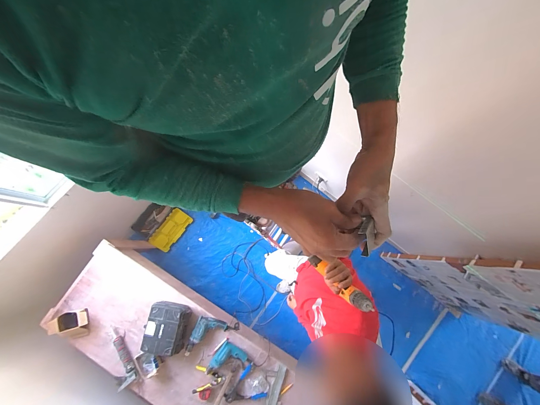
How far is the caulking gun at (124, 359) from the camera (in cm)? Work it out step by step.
Edges: (112, 326), (120, 391)
Real size ≈ 39.0 cm
Size in pixels = √((120 - 112)² + (391 - 326)²) = 65 px
Focal length ≈ 230 px
Distance from the camera = focal length × real size / size in pixels = 230 × 39.0 / 65 = 138.0 cm
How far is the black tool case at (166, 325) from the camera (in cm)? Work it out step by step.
Edges: (172, 302), (159, 356)
Real size ≈ 33.3 cm
Size in pixels = √((172 - 159)² + (356 - 302)²) = 56 px
Distance from the camera = focal length × real size / size in pixels = 230 × 33.3 / 56 = 136.8 cm
